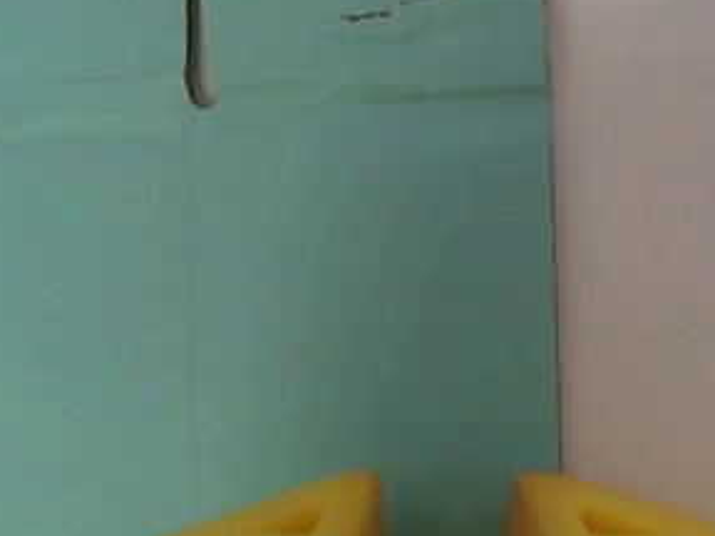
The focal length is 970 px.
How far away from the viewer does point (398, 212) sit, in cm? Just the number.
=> 9.0
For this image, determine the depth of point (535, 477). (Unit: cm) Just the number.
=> 8.9
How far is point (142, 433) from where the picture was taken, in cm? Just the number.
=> 10.3
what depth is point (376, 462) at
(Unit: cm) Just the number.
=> 9.5
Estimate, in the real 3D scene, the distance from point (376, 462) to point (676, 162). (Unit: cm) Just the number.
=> 4.0
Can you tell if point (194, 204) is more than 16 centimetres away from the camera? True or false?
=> False.
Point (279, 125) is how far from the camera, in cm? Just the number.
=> 9.3
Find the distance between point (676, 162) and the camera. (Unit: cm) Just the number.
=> 8.3
